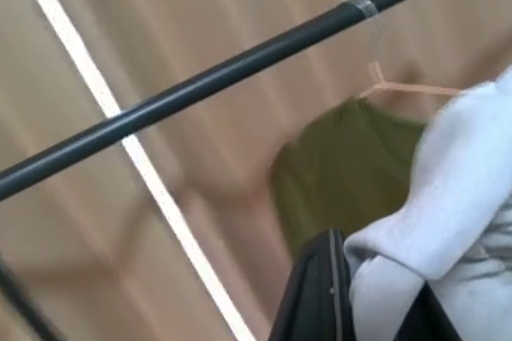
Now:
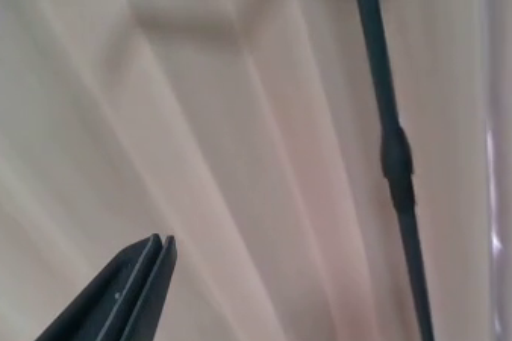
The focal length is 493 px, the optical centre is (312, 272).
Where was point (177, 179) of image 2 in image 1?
out of view
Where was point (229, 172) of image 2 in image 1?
out of view
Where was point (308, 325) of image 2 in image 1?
out of view
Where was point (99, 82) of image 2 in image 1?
out of view
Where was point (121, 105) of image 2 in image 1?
out of view
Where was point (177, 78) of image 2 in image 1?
out of view
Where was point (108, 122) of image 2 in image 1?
out of view
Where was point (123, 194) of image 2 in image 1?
out of view
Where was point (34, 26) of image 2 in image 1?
out of view
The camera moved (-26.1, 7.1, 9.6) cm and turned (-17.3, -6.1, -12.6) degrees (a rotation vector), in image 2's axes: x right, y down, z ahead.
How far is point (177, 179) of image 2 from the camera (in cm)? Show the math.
In image 1: out of view, so can't triangulate
Depth by eye ~ 74.7 cm
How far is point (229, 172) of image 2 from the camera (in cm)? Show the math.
In image 1: out of view, so can't triangulate
Depth by eye ~ 75.6 cm
